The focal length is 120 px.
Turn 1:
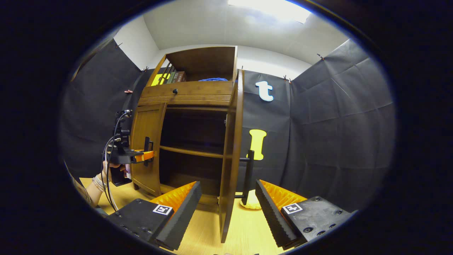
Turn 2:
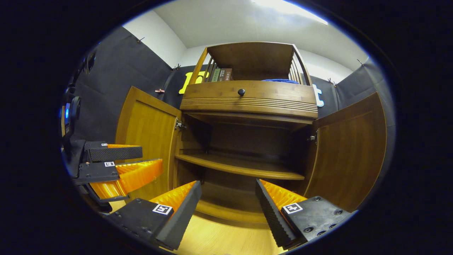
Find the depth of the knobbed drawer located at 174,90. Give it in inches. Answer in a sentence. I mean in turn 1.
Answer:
The knobbed drawer located at 174,90 lies at roughly 19.1 inches from the camera.
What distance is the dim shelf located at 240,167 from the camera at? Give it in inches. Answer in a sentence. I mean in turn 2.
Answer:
Relative to the camera, the dim shelf located at 240,167 sits at a depth of 17.8 inches.
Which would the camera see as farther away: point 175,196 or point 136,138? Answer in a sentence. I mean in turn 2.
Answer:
Checking point 175,196 against point 136,138, the farther from the camera turns out to be point 136,138.
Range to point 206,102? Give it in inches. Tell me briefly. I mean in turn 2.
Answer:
Along the camera's viewing axis, point 206,102 is 16.5 inches out.
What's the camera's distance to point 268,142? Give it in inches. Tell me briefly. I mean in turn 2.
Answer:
Point 268,142 appears at a camera distance of 27.5 inches.
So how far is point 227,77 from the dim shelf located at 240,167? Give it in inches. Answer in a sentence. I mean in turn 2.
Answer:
The real-world distance between point 227,77 and the dim shelf located at 240,167 is approximately 25.2 inches.
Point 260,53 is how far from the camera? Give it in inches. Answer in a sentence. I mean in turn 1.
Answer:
From where the picture was taken, point 260,53 is about 60.6 inches away.
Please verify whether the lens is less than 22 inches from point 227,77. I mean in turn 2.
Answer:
No.
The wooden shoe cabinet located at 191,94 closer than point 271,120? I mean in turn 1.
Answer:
Yes.
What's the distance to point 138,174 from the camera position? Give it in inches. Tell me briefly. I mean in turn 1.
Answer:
The camera is separated from point 138,174 by 15.5 inches.
